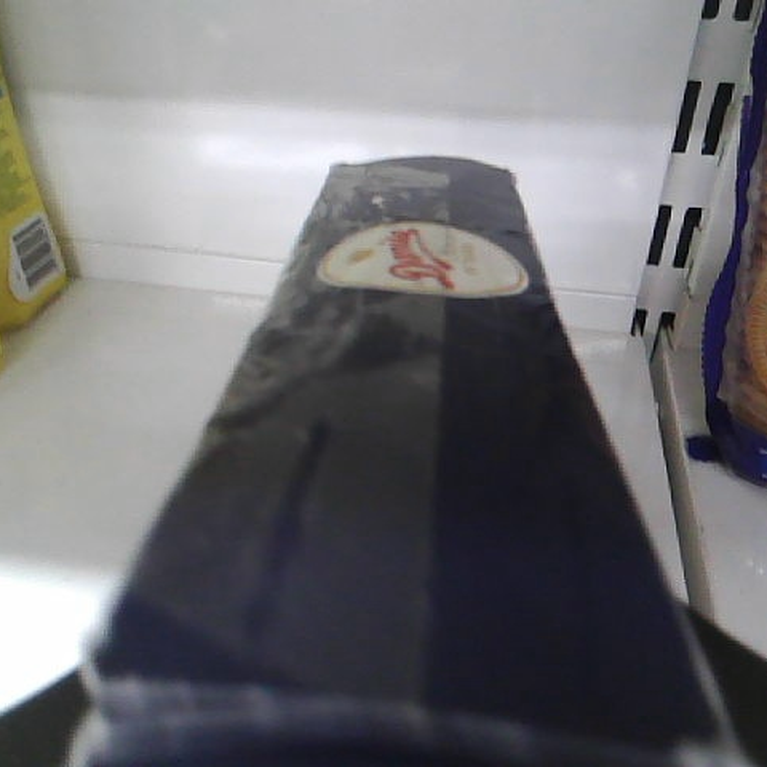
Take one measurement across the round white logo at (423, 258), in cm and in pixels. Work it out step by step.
Physical size ≈ 3.0 cm
Opposite edges: (330, 250), (522, 267)
Apparent size = sqrt((522 - 330)^2 + (267 - 250)^2) = 193 px
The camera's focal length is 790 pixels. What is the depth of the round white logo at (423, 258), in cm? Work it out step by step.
Distance from the camera = focal length * physical size / apparent size = 790 * 3.0 / 193 = 12.3 cm
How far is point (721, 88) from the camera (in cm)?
29.7
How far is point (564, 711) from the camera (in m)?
0.065
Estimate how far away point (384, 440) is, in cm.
7.5
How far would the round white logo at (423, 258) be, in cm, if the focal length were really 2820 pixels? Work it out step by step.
Distance from the camera = focal length * physical size / apparent size = 2820 * 3.0 / 193 = 43.8 cm
